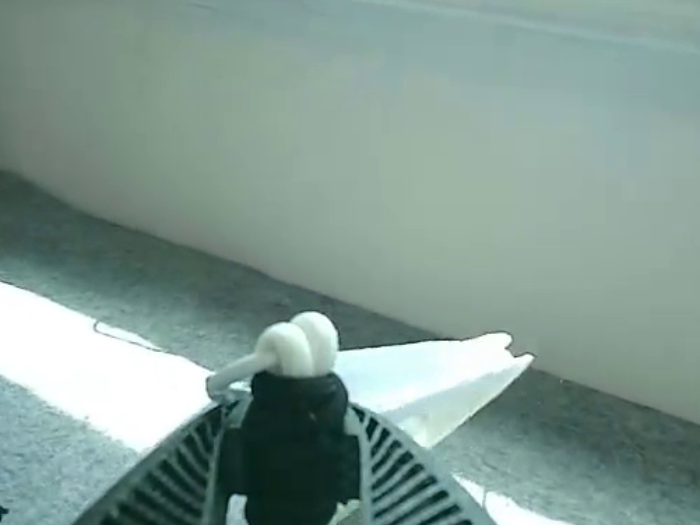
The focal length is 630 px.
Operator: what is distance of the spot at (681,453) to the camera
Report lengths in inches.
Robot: Roughly 16.3 inches from the viewpoint.
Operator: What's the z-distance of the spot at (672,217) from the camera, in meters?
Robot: Roughly 0.414 meters from the viewpoint.
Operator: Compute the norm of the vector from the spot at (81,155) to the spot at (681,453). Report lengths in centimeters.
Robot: Just about 57.1 centimeters.
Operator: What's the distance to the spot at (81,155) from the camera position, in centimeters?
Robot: The camera is 62.0 centimeters from the spot at (81,155).
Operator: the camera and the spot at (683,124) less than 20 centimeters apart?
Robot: No
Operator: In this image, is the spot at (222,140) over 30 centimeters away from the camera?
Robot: Yes
